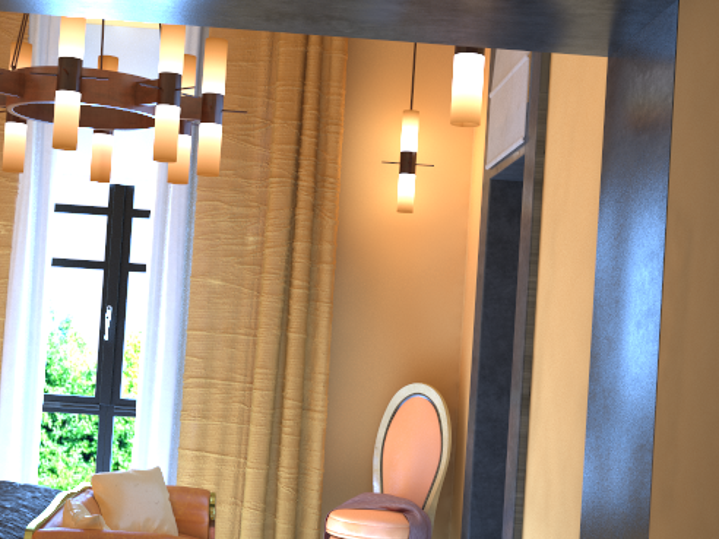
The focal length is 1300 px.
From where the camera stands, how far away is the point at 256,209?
6799 mm

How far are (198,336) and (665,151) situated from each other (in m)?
4.27

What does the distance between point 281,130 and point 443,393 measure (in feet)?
5.40

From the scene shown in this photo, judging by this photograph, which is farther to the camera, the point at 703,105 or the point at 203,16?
the point at 203,16

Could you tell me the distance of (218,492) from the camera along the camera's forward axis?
22.0 feet

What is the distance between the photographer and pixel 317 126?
6.82m

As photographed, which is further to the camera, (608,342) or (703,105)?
(608,342)

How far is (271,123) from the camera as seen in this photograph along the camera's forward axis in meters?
6.83

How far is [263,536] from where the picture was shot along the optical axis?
22.0 ft

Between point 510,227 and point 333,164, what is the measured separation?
108 centimetres

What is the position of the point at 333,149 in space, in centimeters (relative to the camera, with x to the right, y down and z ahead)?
(-13, -62, 679)

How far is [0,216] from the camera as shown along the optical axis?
669cm

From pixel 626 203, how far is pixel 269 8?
0.96 metres

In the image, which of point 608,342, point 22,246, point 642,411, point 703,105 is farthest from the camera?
point 22,246

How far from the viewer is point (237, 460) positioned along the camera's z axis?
22.1 ft

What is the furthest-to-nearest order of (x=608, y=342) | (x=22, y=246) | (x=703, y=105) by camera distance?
(x=22, y=246) → (x=608, y=342) → (x=703, y=105)

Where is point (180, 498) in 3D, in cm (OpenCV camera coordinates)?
(-83, 106, 595)

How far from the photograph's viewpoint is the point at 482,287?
6195 mm

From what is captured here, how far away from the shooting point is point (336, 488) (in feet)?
22.6

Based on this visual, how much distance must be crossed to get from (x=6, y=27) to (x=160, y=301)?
5.35 feet

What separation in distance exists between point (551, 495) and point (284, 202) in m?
2.65

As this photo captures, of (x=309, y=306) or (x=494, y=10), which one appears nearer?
(x=494, y=10)

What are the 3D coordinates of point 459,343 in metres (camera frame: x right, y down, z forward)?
(0.54, 0.40, 6.98)
